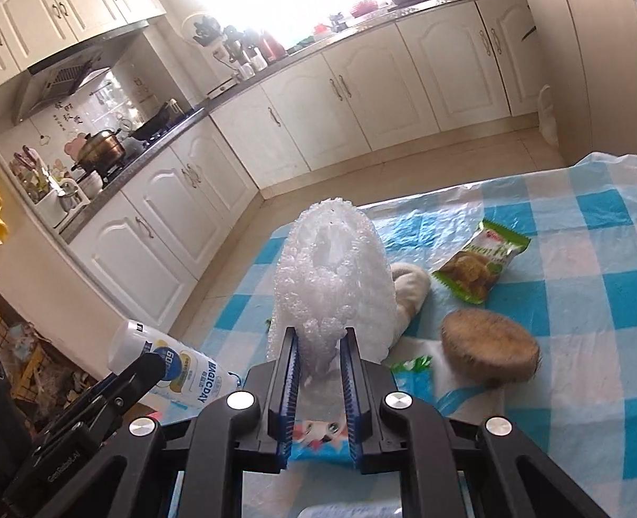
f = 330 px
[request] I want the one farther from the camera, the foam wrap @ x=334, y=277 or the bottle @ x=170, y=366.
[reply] The bottle.
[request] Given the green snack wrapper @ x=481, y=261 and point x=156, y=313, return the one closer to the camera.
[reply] The green snack wrapper @ x=481, y=261.
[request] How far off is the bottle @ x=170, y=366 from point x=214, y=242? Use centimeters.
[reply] ~167.5cm.
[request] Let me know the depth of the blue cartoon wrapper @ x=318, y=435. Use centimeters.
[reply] ~20.3cm.
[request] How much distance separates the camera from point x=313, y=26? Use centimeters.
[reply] ~173.7cm.
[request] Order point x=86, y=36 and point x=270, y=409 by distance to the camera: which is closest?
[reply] Point x=270, y=409.
